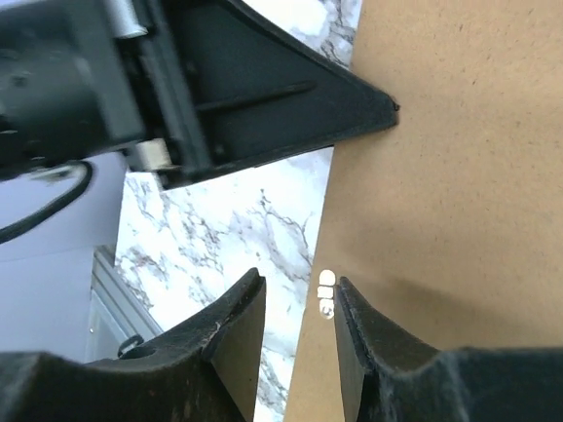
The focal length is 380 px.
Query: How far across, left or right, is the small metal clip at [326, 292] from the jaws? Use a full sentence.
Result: The side offset from the fingertips to the small metal clip at [326, 292] works out to 1.3 centimeters to the right.
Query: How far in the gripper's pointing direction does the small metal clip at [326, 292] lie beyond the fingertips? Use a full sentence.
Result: Along the tool axis, the small metal clip at [326, 292] sits beyond the tool tip by 1.8 centimeters.
